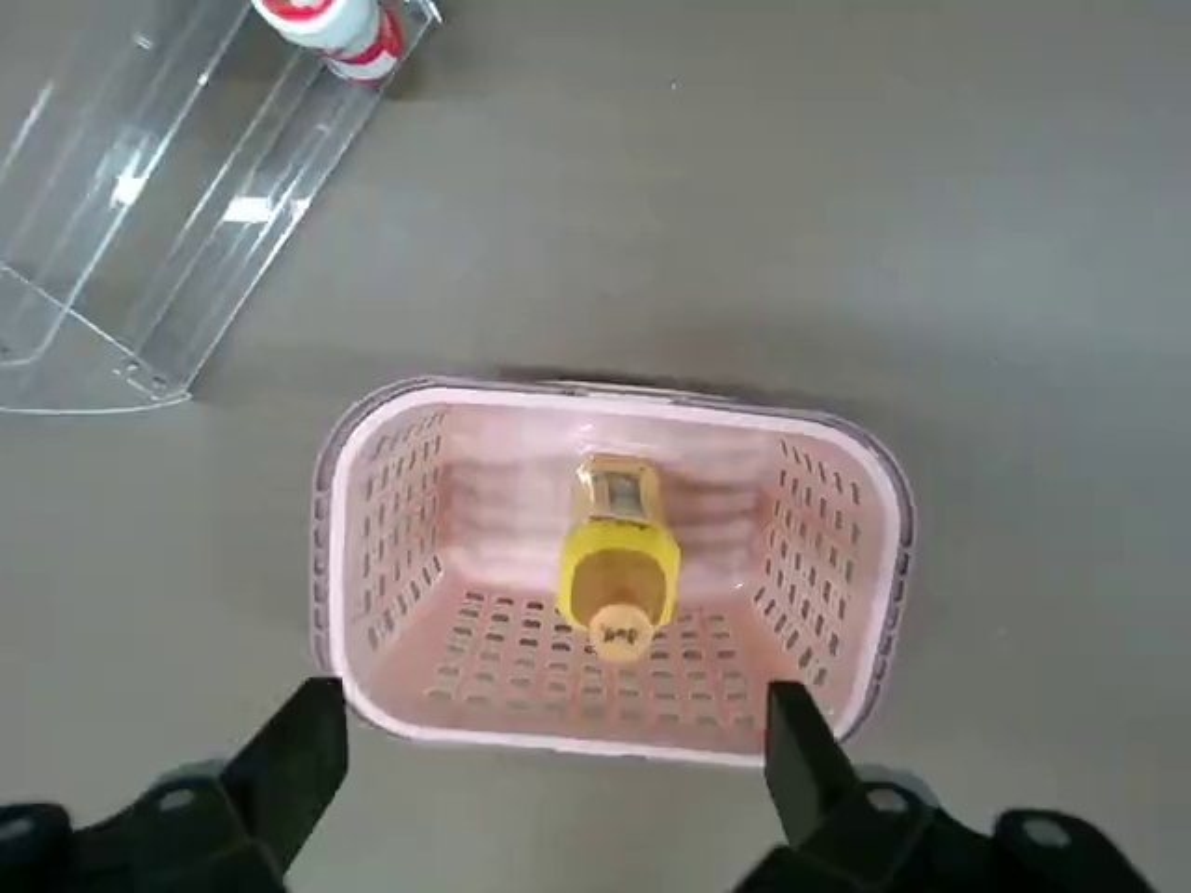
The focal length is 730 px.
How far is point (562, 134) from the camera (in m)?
0.48
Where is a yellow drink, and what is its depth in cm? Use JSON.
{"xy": [611, 559], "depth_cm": 35.1}
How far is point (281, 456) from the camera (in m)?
0.53
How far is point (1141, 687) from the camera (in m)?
0.57
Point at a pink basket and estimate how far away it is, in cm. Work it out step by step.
Location: (373, 559)
Edges: (314, 545), (904, 593)
Size in the image = sqrt((904 - 314)^2 + (593 - 545)^2) = 592 px
Real size: about 30.1 cm
Depth = focal length * real size / size in the image = 730 * 30.1 / 592 = 37.1 cm
